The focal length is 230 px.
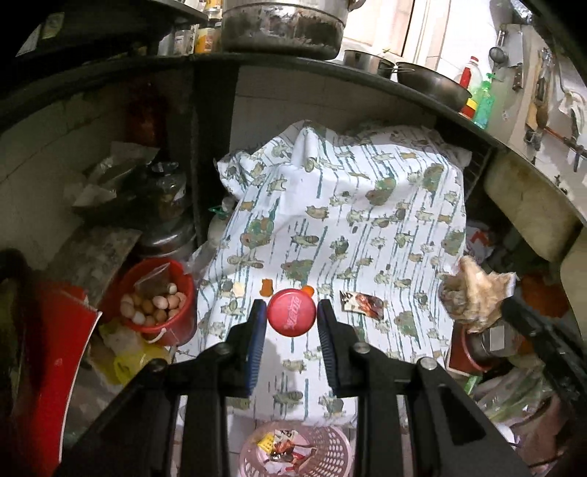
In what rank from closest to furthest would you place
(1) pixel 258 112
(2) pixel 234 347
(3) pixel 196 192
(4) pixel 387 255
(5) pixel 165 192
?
(2) pixel 234 347 → (5) pixel 165 192 → (4) pixel 387 255 → (3) pixel 196 192 → (1) pixel 258 112

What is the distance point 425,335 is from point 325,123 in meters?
0.706

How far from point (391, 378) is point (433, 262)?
56.8cm

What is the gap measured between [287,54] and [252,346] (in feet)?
1.387

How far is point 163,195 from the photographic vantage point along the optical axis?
457 mm

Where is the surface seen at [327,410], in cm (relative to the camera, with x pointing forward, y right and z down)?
(31.7, 6.3, 28.8)

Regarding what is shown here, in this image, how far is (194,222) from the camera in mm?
633

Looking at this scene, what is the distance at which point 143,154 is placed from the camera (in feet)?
1.685

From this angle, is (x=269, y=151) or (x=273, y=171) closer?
(x=273, y=171)

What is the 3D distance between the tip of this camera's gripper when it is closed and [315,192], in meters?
0.274

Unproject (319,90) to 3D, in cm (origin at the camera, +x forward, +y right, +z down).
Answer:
(59.5, 9.0, -50.7)

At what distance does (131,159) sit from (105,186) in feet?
0.490

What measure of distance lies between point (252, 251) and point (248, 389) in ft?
1.255

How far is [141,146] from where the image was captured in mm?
545

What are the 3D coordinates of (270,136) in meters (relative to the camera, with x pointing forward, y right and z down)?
(0.718, -0.073, -0.389)

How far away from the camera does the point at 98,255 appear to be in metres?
0.441

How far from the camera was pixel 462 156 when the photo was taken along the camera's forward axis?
18.07 inches

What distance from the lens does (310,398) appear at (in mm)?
332

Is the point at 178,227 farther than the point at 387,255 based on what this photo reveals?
Yes

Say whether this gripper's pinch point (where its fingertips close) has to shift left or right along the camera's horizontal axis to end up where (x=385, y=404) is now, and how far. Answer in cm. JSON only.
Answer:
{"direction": "right", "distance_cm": 2.8}

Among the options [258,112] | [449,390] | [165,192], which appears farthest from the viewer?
[258,112]

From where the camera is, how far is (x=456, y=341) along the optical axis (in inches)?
20.31

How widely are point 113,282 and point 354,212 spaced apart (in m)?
0.626

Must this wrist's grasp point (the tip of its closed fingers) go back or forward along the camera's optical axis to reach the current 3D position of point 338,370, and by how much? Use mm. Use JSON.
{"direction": "back", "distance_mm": 60}

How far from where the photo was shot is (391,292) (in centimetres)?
52.9

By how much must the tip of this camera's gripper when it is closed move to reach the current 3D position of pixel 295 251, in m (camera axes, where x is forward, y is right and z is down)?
(0.319, 0.007, -0.027)

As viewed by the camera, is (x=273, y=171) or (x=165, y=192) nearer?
(x=273, y=171)
